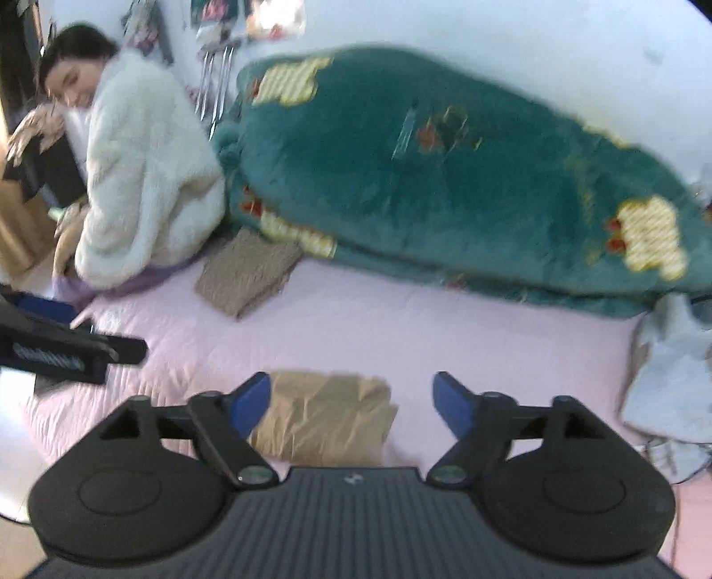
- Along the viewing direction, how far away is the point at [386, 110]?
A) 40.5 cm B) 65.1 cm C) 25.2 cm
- B) 65.1 cm
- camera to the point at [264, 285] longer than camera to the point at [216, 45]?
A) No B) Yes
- A) No
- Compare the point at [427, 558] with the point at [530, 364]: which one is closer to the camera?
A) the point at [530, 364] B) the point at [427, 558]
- B) the point at [427, 558]
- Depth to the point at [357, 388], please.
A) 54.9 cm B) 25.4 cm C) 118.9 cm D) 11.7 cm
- A) 54.9 cm
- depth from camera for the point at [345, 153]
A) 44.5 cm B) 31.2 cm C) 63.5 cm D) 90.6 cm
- C) 63.5 cm
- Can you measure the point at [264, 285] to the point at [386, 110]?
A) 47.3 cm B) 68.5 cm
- A) 47.3 cm
